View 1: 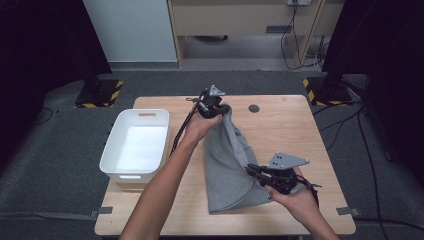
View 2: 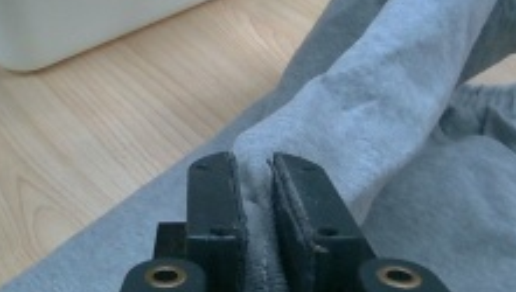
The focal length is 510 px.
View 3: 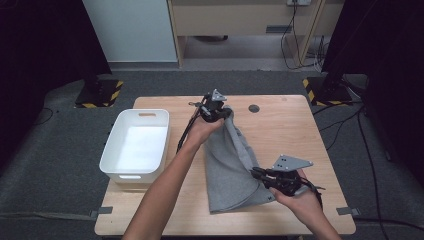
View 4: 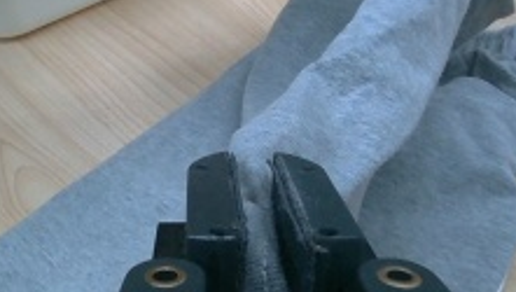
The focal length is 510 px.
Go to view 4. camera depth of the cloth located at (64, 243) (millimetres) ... 249
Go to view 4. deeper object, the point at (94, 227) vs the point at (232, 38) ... point at (232, 38)
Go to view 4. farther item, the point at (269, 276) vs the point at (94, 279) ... point at (94, 279)
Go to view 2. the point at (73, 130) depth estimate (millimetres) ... 338
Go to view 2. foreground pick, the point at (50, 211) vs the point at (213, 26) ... point at (50, 211)
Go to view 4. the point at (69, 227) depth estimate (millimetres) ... 256
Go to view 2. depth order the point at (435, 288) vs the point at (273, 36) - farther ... point at (273, 36)
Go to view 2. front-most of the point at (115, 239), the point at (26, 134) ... point at (115, 239)
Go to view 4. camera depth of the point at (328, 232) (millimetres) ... 81
